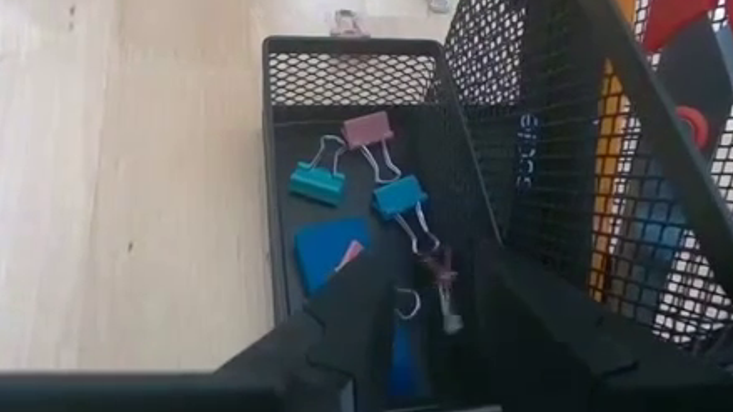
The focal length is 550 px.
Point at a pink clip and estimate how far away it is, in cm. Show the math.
Position in the image: (368, 130)
Opposite edges: (344, 136), (387, 124)
Size in pixels = sqrt((387 - 344)**2 + (136 - 124)**2) = 45 px
True size ~ 1.5 cm
Depth = focal length * true size / size in pixels = 550 * 1.5 / 45 = 18.3 cm
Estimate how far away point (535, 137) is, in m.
0.118
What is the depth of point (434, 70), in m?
0.165
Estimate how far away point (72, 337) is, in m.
0.133
